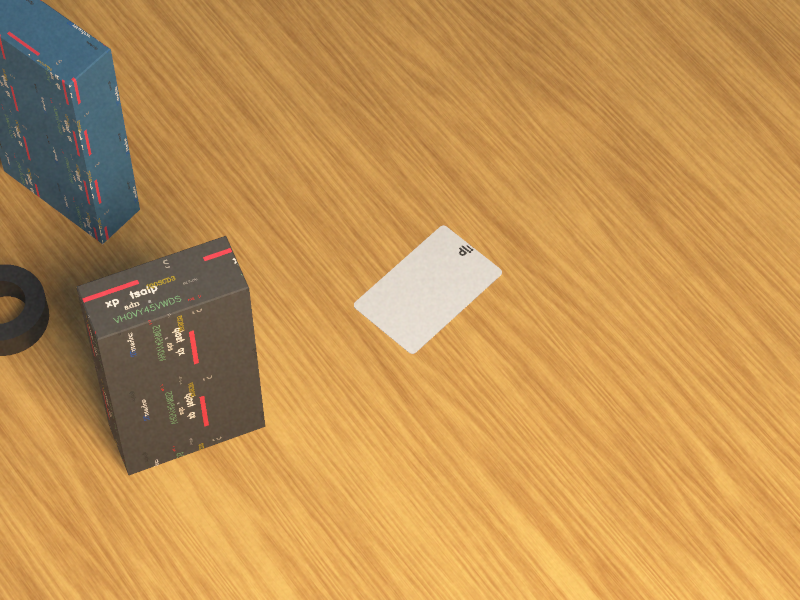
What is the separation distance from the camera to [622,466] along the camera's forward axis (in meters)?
1.439

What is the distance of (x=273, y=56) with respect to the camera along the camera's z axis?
1.606 metres

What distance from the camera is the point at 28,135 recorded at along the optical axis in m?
1.480

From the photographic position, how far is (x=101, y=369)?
52.98 inches

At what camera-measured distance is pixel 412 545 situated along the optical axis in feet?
4.631

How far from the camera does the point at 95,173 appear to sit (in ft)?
4.803

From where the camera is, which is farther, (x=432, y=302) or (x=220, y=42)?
(x=220, y=42)

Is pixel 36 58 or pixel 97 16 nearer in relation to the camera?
pixel 36 58

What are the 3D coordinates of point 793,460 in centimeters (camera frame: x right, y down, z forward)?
(24.3, 9.9, 144.0)

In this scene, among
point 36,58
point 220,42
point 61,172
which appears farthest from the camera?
point 220,42

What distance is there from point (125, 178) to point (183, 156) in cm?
7.3

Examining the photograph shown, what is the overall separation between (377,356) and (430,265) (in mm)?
76

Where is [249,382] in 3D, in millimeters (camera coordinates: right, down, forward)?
(-90, 49, 1401)

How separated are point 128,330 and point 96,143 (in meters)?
0.186

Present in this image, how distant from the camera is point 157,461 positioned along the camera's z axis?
1.436 meters

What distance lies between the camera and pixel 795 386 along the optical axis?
146.7 cm

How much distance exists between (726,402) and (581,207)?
0.170m
